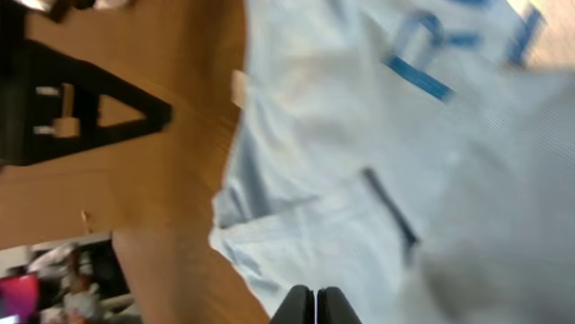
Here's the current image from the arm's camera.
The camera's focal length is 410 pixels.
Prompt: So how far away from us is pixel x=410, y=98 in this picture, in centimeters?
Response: 15.2

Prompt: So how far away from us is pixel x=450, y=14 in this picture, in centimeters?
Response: 14.2

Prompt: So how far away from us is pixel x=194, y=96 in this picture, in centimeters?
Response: 41.3

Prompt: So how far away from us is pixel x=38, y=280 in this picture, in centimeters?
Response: 277.1

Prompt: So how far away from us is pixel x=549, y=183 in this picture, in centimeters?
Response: 12.0

